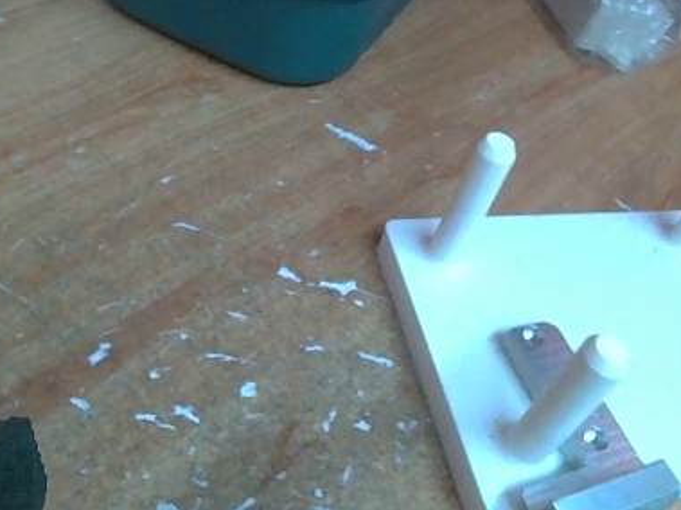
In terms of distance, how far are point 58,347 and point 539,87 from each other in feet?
0.966

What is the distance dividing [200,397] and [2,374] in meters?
0.060

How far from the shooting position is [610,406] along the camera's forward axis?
0.244 m

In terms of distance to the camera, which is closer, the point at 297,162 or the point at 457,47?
the point at 297,162

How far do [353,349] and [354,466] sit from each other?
43mm

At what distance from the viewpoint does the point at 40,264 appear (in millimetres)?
249

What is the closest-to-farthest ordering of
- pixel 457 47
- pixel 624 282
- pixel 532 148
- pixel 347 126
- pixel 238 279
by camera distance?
1. pixel 238 279
2. pixel 624 282
3. pixel 347 126
4. pixel 532 148
5. pixel 457 47

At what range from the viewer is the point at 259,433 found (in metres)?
0.227

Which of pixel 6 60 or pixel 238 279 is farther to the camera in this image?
pixel 6 60

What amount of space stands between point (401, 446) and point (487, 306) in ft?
0.202

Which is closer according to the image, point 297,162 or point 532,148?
point 297,162

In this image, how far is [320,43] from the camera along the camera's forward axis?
1.050 feet

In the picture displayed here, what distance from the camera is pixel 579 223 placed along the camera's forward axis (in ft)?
0.989

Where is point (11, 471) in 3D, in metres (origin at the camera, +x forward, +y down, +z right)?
(0.093, 0.028, -0.042)

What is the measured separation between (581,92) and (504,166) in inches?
8.08

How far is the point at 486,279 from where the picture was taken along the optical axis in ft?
0.881

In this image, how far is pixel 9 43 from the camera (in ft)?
1.046

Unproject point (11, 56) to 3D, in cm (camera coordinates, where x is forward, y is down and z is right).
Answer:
(31.4, -8.9, -14.8)

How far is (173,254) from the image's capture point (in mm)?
264

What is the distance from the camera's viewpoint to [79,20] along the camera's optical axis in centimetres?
34.1

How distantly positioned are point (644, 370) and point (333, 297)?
11.8 centimetres

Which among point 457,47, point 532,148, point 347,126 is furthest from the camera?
point 457,47

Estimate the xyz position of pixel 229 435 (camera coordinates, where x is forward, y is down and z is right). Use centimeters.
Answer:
(22.5, 5.6, -3.5)
